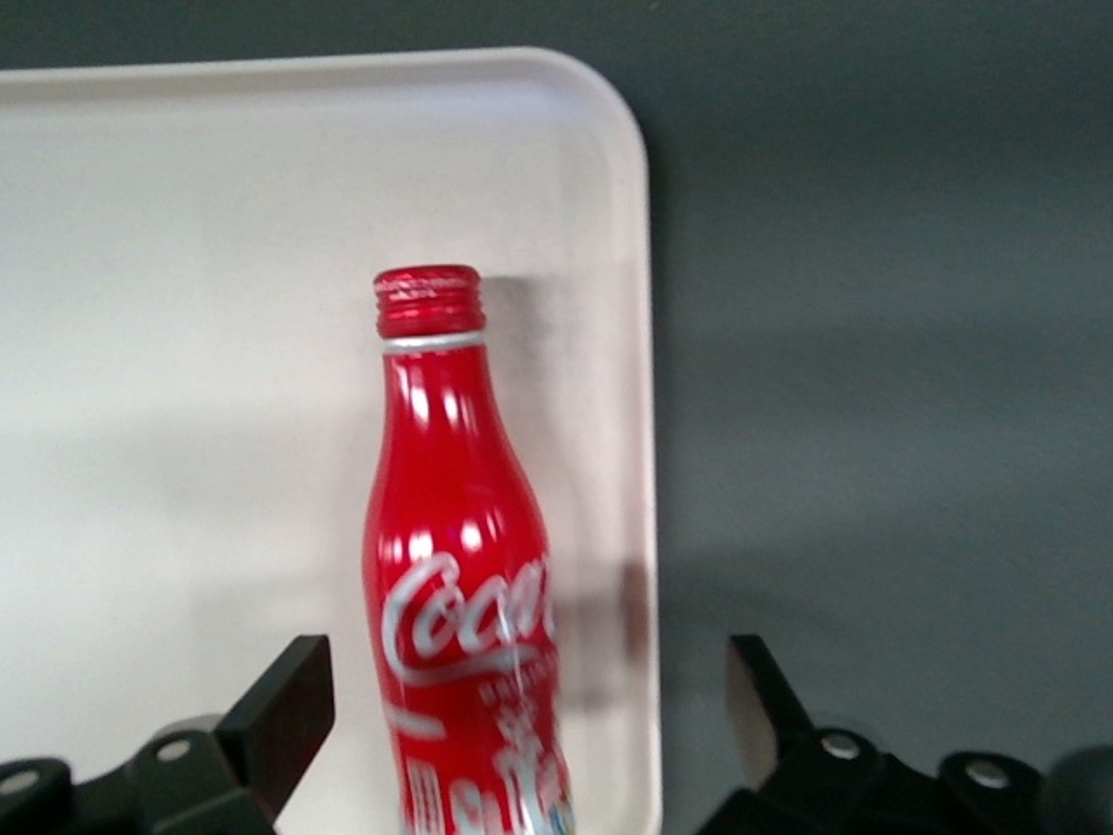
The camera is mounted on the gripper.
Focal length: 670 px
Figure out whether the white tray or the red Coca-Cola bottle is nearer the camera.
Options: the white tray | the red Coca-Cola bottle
the red Coca-Cola bottle
